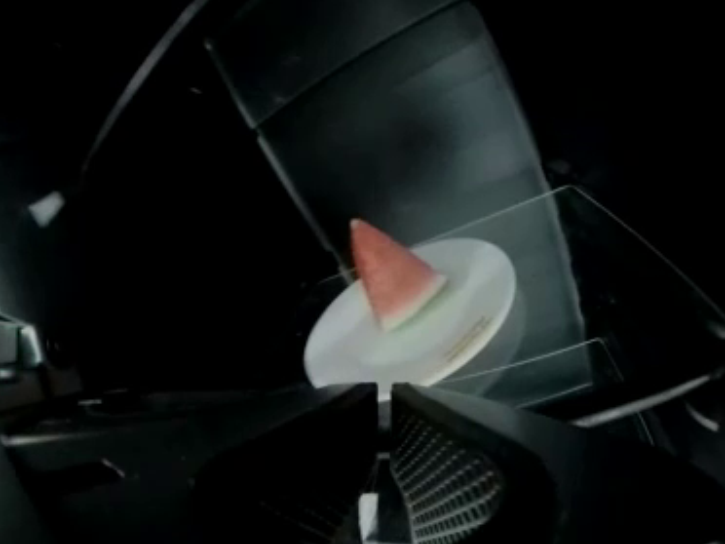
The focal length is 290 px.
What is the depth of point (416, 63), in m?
0.278
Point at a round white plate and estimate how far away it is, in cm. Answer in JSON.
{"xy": [347, 349], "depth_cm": 19.3}
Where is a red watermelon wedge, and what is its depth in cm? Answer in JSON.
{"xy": [400, 283], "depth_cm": 19.1}
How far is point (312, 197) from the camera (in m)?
0.365
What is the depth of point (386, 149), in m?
0.324
